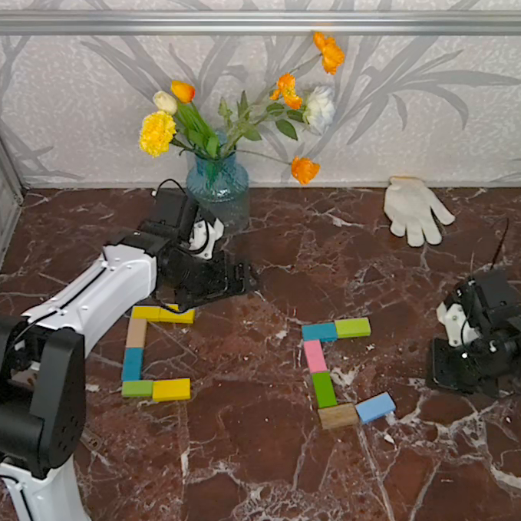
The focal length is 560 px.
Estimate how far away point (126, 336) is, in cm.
99.1
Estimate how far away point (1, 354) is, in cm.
50.0
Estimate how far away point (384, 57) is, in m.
1.04
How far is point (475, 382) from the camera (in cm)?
74.9
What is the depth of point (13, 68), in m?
1.04
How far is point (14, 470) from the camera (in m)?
0.53
